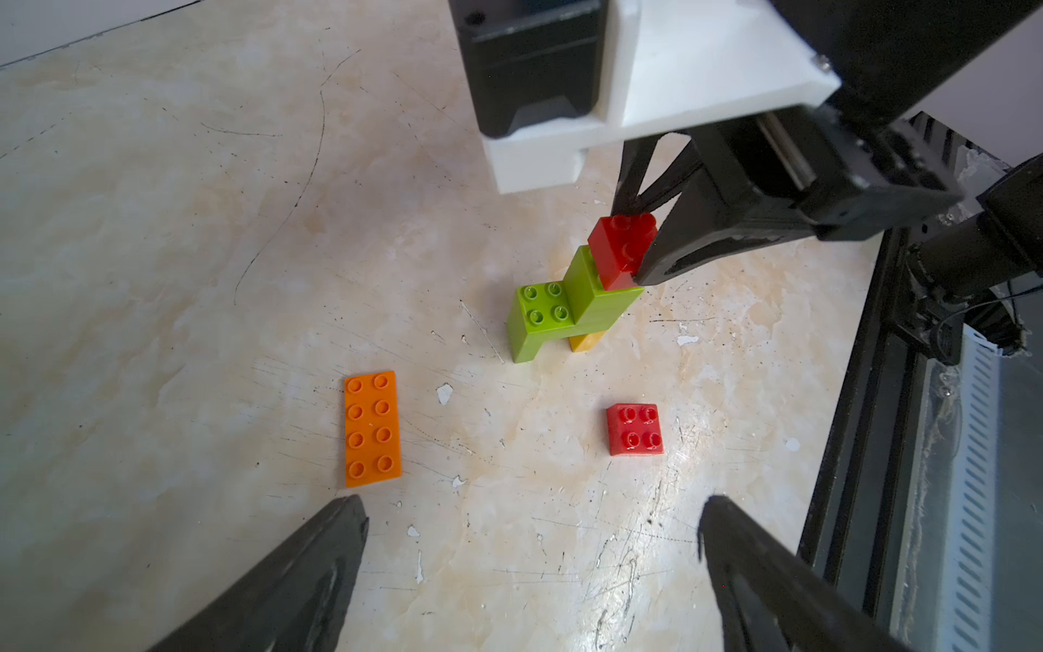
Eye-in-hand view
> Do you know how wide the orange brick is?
about 3.3 centimeters
